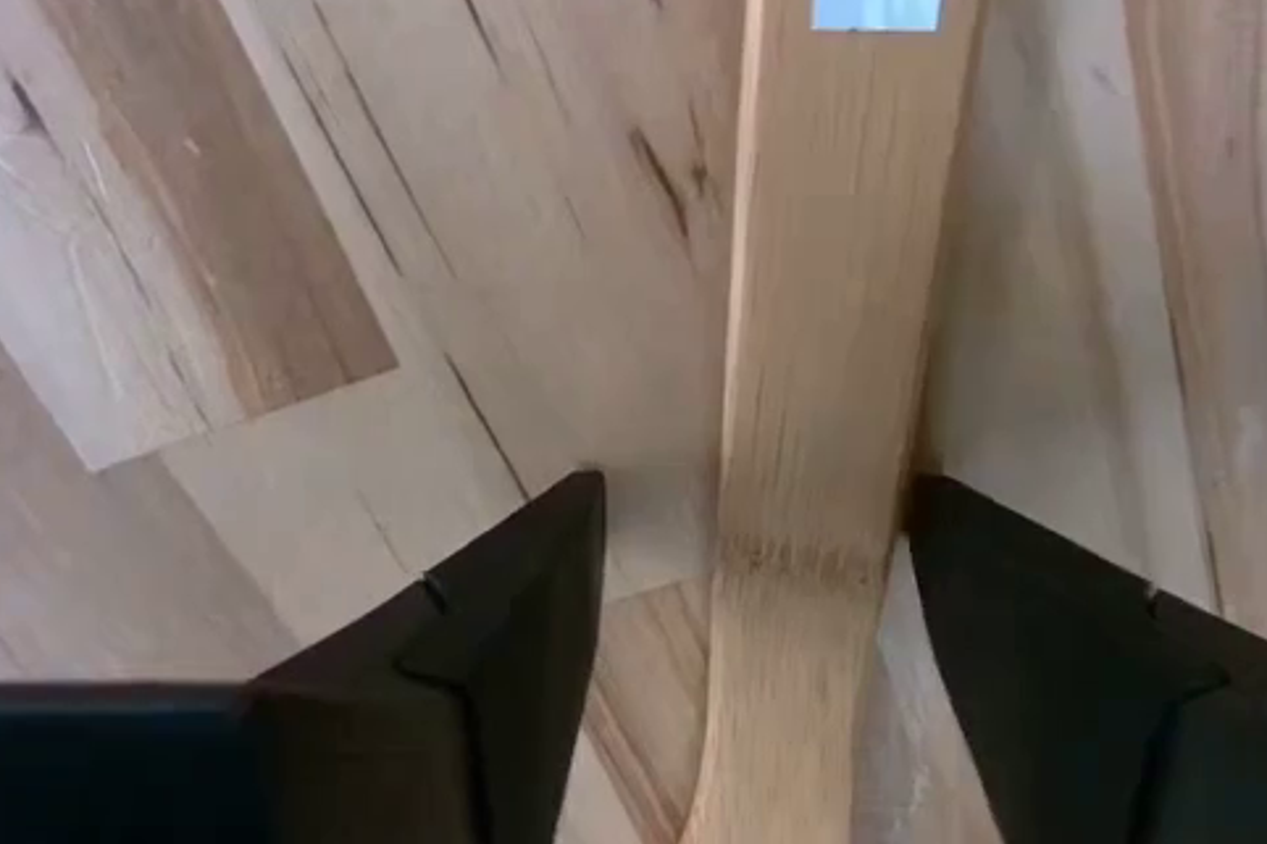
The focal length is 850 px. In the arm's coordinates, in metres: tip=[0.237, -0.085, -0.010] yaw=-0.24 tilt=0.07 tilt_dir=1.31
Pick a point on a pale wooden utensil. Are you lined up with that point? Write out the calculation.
Pale wooden utensil: at (824, 374)
Going straight down, the gripper lands at: (762, 528)
Offset right in the picture ~ 0.005 m
Offset up in the picture ~ 0.024 m
Picture right, in the arm's axes = (cos(yaw), sin(yaw)) = (cos(-0.24), sin(-0.24)) = (0.971, -0.238)
Picture up, in the arm's axes = (-sin(yaw), cos(yaw)) = (0.238, 0.971)
Move = offset right * picture right + offset up * picture up = 0.005 * (0.971, -0.238) + 0.024 * (0.238, 0.971) = (0.011, 0.022) m
Goal = tip + move = (0.237, -0.085) + (0.011, 0.022) = (0.248, -0.063) m
Length of the move = sqrt(0.011**2 + 0.022**2) = 0.025 m
Lined up (within 0.02 m)? 0.025 >= 0.02, so no
